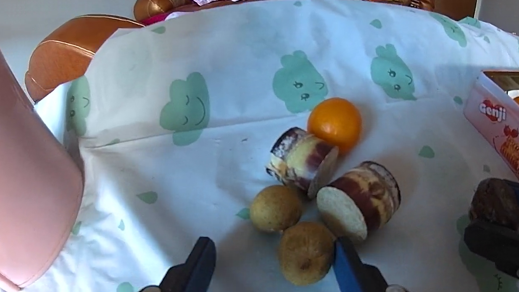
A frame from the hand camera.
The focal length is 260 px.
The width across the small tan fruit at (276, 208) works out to 26 mm.
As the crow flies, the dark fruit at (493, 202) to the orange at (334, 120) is 102 mm.
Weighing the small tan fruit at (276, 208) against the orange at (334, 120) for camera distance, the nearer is the small tan fruit.
